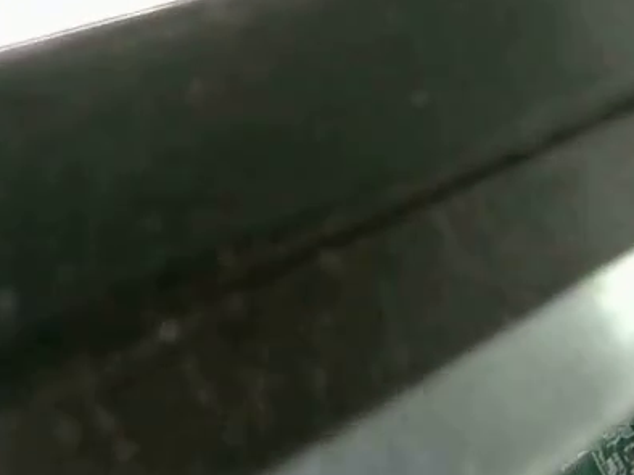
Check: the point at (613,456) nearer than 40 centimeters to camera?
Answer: Yes
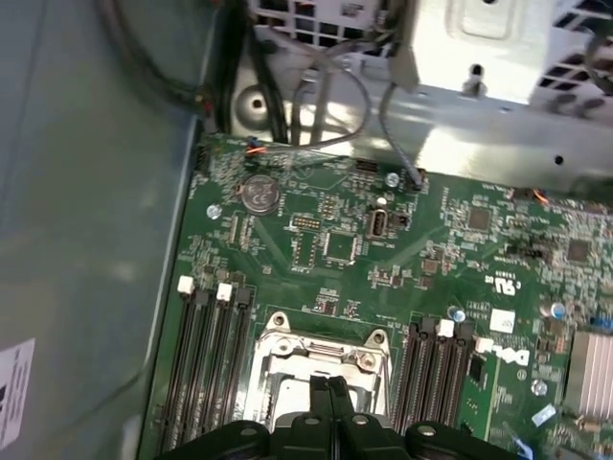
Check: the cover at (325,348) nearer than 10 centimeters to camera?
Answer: No
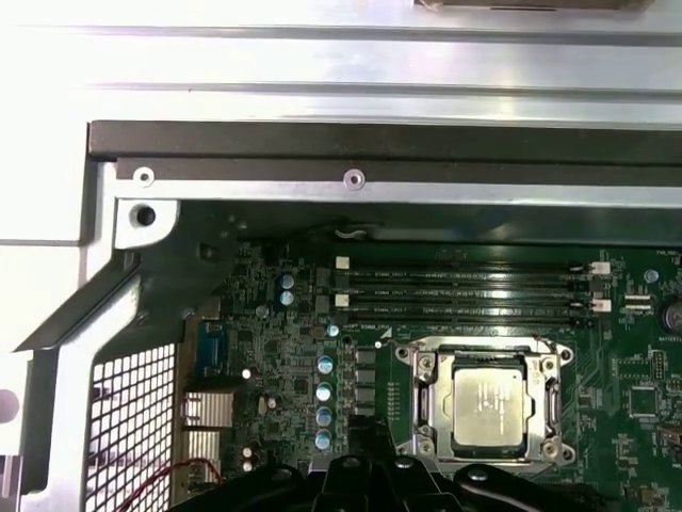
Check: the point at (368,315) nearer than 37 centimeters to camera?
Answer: Yes
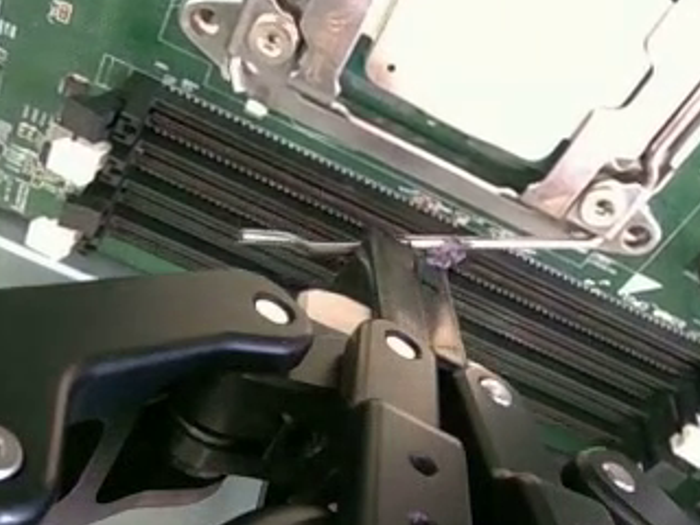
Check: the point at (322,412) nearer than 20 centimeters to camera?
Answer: Yes
